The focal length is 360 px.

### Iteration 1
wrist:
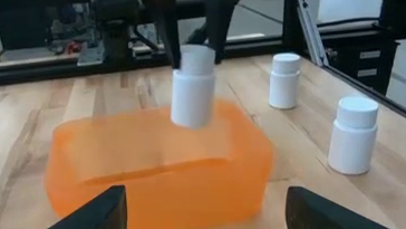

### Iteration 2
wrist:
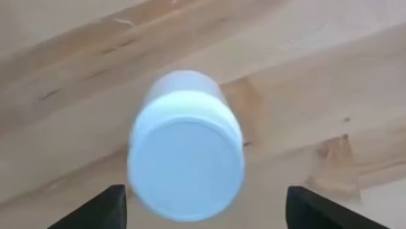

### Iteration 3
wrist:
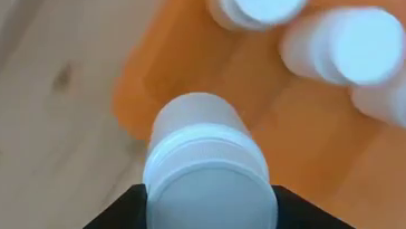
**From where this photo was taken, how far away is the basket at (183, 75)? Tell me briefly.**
In camera coordinates, the basket at (183, 75) has a depth of 0.26 m.

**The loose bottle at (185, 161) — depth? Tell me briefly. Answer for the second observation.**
The distance between the lens and the loose bottle at (185, 161) is 0.10 m.

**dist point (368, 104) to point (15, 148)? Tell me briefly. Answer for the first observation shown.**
distance from point (368, 104) to point (15, 148) is roughly 0.43 m

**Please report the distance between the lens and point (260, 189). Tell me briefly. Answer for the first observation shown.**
From where the picture was taken, point (260, 189) is about 0.32 m away.

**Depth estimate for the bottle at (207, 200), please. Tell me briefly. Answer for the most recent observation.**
From the lens, the bottle at (207, 200) is about 0.09 m away.

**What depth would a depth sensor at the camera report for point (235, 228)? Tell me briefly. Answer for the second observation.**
Point (235, 228) is at a depth of 0.19 m.

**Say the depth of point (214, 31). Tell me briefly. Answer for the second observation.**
Measured from the camera, point (214, 31) is 0.16 m away.

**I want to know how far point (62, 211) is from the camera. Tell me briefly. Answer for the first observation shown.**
Along the camera's viewing axis, point (62, 211) is 0.28 m out.

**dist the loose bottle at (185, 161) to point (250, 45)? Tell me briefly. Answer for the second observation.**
Measured in 3D, the distance from the loose bottle at (185, 161) to point (250, 45) is 0.08 m.

